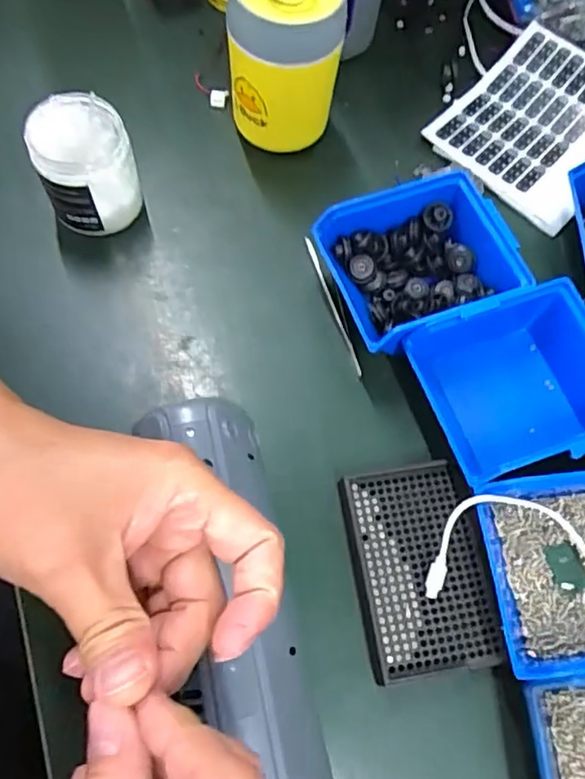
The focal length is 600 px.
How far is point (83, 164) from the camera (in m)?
0.450
